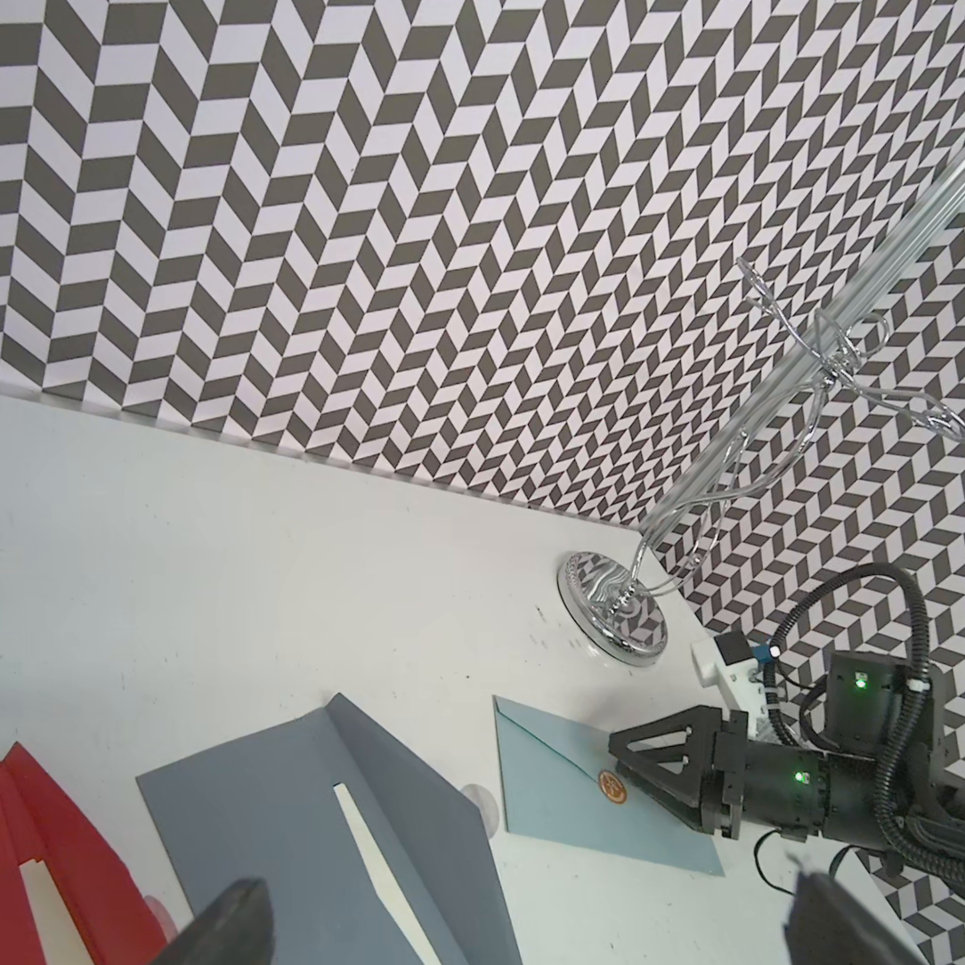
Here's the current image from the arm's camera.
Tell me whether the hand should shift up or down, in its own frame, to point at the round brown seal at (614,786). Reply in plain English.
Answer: The gripper should go down.
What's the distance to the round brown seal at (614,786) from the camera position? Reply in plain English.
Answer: Roughly 19.8 in.
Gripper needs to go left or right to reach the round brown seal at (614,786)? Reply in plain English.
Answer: Right, as far as I can tell.
